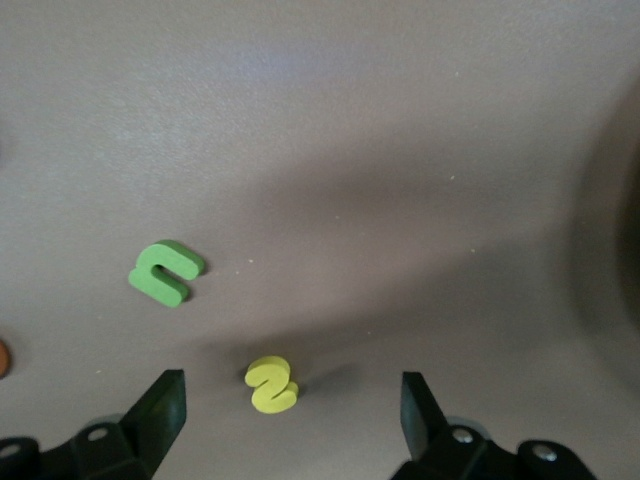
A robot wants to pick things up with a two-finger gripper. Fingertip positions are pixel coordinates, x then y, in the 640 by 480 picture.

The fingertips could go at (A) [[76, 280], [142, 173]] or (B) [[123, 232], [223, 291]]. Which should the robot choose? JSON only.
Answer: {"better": "B", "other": "misses"}

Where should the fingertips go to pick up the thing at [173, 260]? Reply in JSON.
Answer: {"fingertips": [[122, 240], [215, 298]]}

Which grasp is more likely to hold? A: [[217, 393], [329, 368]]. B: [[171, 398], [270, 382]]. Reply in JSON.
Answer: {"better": "A", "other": "finger_hits_object"}

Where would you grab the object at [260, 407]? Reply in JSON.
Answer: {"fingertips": [[230, 391], [316, 369]]}

